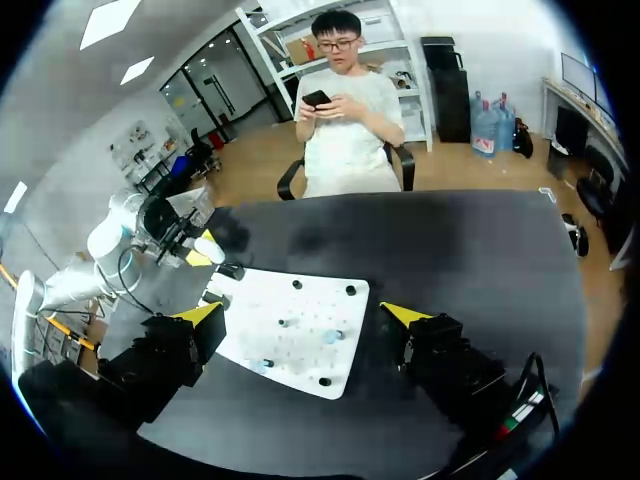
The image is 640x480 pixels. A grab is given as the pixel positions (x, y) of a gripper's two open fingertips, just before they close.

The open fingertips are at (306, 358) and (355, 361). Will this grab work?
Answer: No

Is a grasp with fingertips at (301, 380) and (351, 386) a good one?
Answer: Yes

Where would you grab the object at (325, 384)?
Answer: [[325, 394], [327, 369]]

